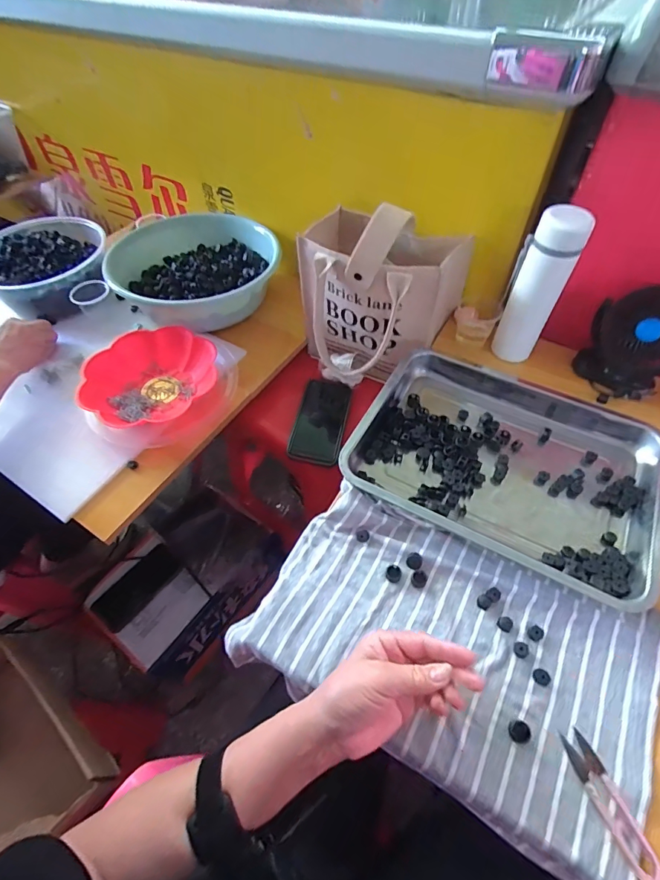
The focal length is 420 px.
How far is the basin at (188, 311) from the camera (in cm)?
77.4
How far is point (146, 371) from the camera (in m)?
0.631
